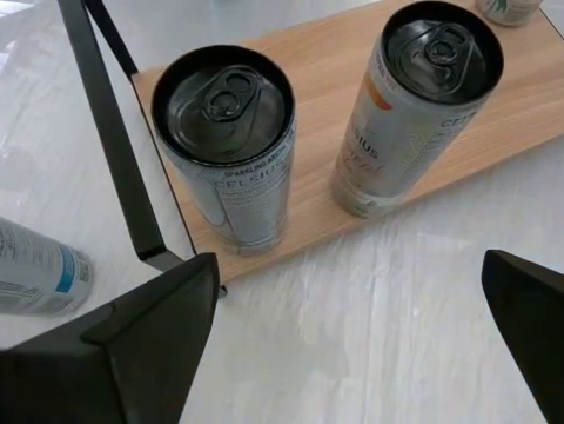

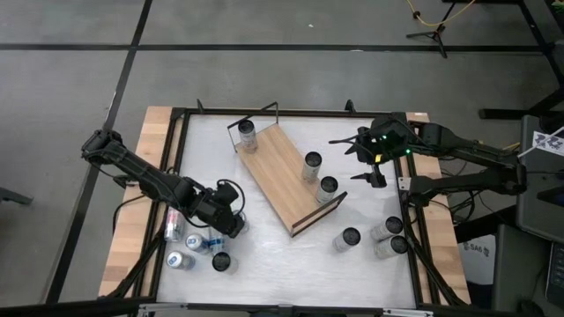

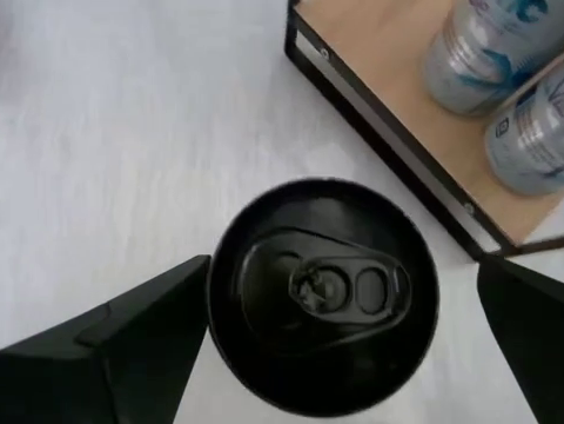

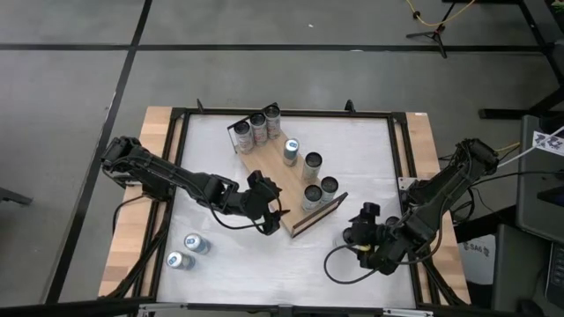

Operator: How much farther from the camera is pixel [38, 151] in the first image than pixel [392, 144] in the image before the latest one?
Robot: 111 mm
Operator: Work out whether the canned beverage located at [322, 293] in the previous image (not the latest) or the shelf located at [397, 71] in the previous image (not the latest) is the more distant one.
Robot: The shelf
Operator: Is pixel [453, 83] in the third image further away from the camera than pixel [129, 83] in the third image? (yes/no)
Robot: No
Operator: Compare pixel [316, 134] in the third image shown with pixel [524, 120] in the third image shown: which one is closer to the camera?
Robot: Pixel [524, 120] in the third image shown
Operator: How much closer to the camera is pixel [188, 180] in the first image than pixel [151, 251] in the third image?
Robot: 87 mm
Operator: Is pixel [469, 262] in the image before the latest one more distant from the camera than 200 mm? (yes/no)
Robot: Yes
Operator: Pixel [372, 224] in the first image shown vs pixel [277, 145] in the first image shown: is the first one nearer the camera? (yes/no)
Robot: No
